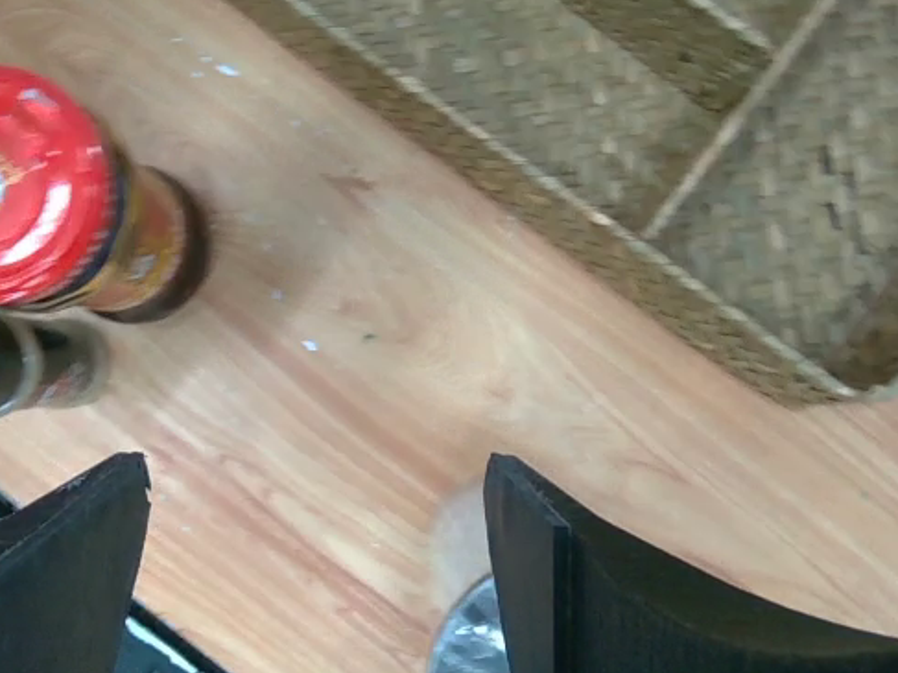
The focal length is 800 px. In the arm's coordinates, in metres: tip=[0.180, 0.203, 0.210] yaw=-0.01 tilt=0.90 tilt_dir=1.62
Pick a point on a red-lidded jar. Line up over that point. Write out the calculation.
Red-lidded jar: at (39, 225)
Spot straight below the gripper: (364, 426)
Gap right in the picture ≈ -0.081 m
Gap up in the picture ≈ 0.059 m
Picture right, in the arm's axes = (cos(yaw), sin(yaw)) = (cos(-0.01), sin(-0.01)) = (1.000, -0.010)
Picture up, in the arm's axes = (-sin(yaw), cos(yaw)) = (0.010, 1.000)
Move = gap right × picture right + gap up × picture up = -0.081 × (1.000, -0.010) + 0.059 × (0.010, 1.000) = (-0.080, 0.060) m
Target = tip + move = (0.180, 0.203) + (-0.080, 0.060) = (0.100, 0.263) m
Length of the move = √((-0.080)² + 0.060²) = 0.100 m
Lined up before moving (within 0.02 m)? 0.100 ≥ 0.02, so no
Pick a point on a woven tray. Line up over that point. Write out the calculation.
Woven tray: at (779, 113)
Spot straight below the gripper: (364, 426)
Gap right in the picture ≈ 0.173 m
Gap up in the picture ≈ 0.131 m
Picture right, in the arm's axes = (cos(yaw), sin(yaw)) = (cos(-0.01), sin(-0.01)) = (1.000, -0.010)
Picture up, in the arm's axes = (-sin(yaw), cos(yaw)) = (0.010, 1.000)
Move = gap right × picture right + gap up × picture up = 0.173 × (1.000, -0.010) + 0.131 × (0.010, 1.000) = (0.174, 0.129) m
Target = tip + move = (0.180, 0.203) + (0.174, 0.129) = (0.354, 0.332) m
Length of the move = √(0.174² + 0.129²) = 0.217 m
Lined up before moving (within 0.02 m)? 0.217 ≥ 0.02, so no
